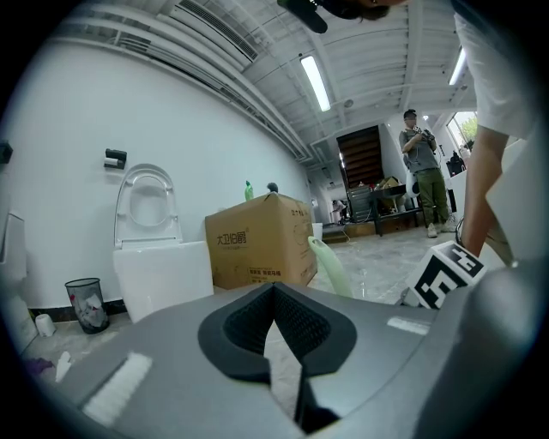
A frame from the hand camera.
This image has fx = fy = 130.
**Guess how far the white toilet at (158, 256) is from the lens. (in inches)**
The white toilet at (158, 256) sits about 10.0 inches away.

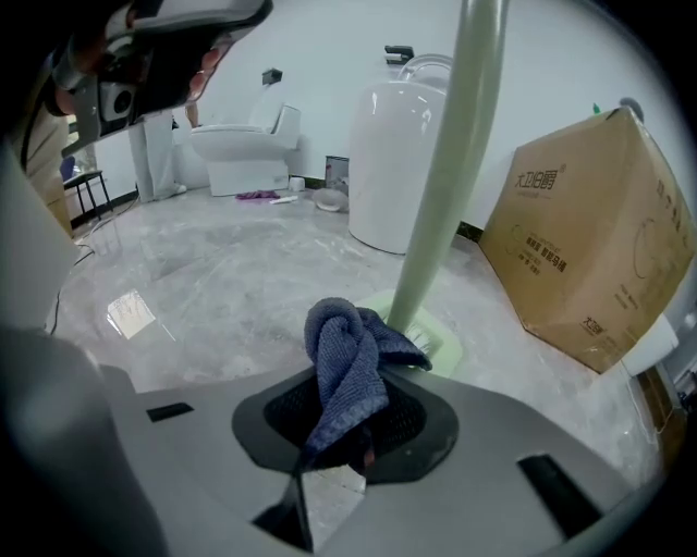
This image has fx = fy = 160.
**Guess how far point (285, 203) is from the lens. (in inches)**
Point (285, 203) sits about 31.3 inches away.

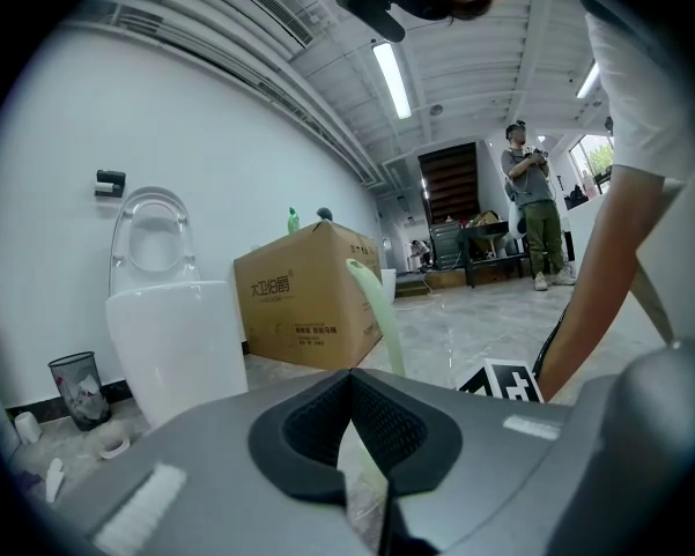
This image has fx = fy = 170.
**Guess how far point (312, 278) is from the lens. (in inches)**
Point (312, 278) sits about 29.8 inches away.

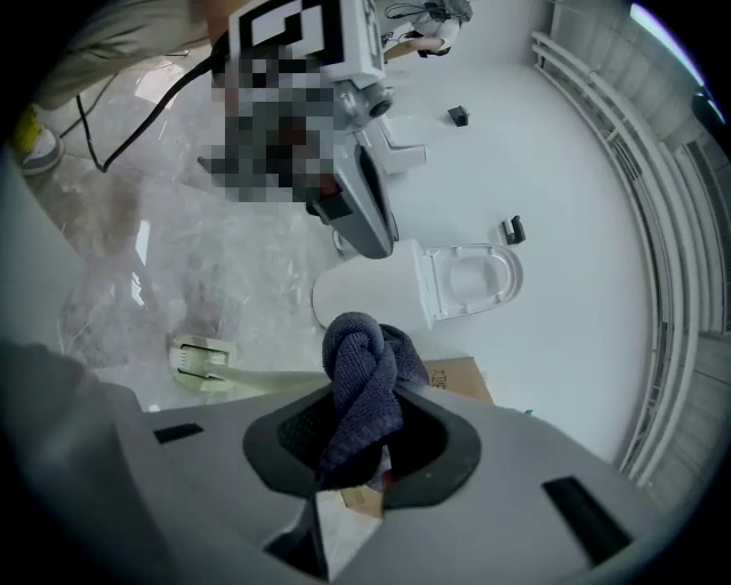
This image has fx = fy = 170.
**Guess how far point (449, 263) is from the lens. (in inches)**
Point (449, 263) sits about 33.3 inches away.

